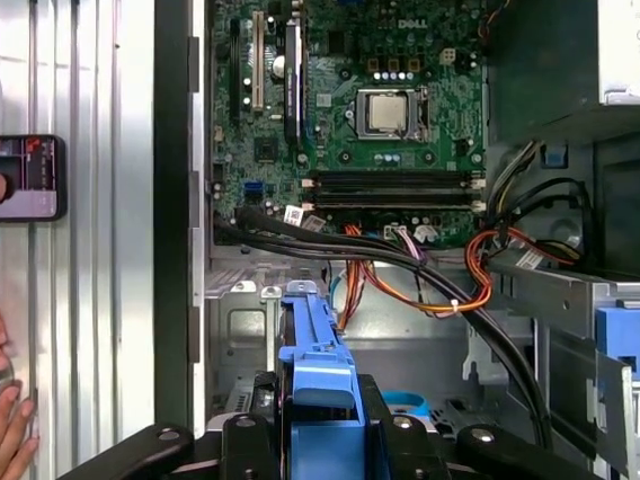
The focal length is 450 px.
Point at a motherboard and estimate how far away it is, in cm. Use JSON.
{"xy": [348, 91], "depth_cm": 39.9}
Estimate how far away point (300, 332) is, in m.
0.171
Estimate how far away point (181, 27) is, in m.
0.246
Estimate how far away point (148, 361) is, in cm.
41.5
